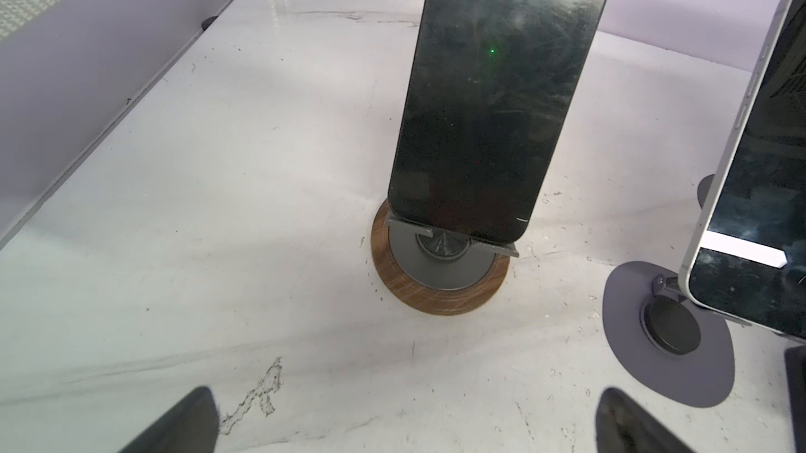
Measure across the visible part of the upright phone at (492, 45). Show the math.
Physical size ≈ 7.1 cm
Opposite edges: (419, 31), (584, 64)
Apparent size = √((584 - 419)² + (64 - 31)²) = 168 px
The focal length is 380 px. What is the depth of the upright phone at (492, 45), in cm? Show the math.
Depth = focal length · physical size / apparent size = 380 · 7.1 / 168 = 16.1 cm
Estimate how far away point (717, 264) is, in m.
0.180
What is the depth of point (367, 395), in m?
0.206
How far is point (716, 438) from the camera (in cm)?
21.2
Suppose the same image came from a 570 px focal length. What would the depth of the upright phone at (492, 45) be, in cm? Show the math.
Depth = focal length · physical size / apparent size = 570 · 7.1 / 168 = 24.1 cm
